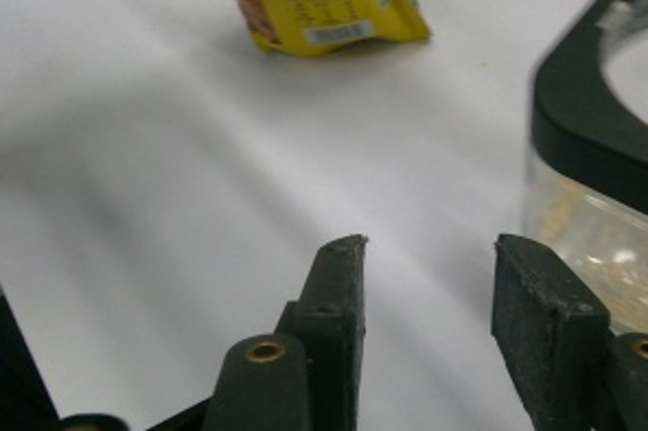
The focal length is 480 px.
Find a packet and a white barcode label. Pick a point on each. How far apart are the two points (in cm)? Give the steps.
Packet: at (305, 22), depth ~ 22.3 cm
White barcode label: at (360, 29), depth ~ 22.7 cm
Difference in the image plane ~ 2.6 cm
Depth difference = 22.7 - 22.3 = 0.4 cm
Straight-line distance = sqrt(difference in the image plane**2 + depth difference**2) = sqrt(2.6**2 + 0.4**2) = 2.6 cm
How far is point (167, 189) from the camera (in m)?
0.23
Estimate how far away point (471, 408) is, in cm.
15.3
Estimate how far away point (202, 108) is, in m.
0.26
